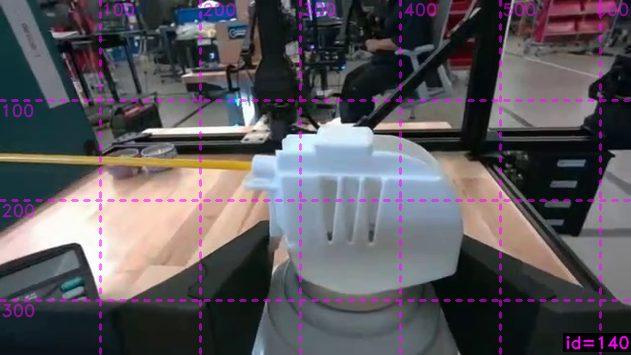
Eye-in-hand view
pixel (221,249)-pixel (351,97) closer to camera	pixel (221,249)
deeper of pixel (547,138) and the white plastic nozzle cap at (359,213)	pixel (547,138)
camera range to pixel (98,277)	357 mm
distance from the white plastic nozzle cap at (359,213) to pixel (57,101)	187 mm
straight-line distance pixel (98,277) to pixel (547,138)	758 mm
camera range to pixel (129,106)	3140 mm
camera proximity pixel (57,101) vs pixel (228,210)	pixel (57,101)
